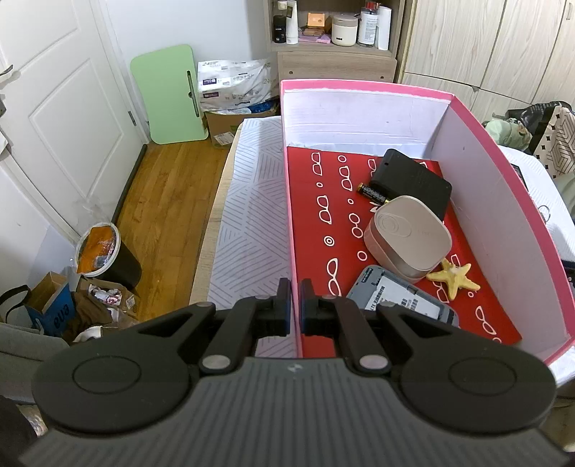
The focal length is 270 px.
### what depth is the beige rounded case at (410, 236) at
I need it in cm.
About 22.1 cm.

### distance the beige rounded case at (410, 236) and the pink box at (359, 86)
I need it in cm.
Around 15.9 cm, point to point.

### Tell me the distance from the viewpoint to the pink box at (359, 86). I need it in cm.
About 24.4 cm from the camera.

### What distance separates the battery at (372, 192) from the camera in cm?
Depth: 26.7 cm.

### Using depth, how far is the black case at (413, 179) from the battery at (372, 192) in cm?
Roughly 5.1 cm in a straight line.

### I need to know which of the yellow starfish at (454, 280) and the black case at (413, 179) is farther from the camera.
The more distant is the black case.

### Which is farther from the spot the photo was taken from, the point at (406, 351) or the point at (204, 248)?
I'd go with the point at (204, 248).

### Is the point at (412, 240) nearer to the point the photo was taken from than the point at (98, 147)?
Yes

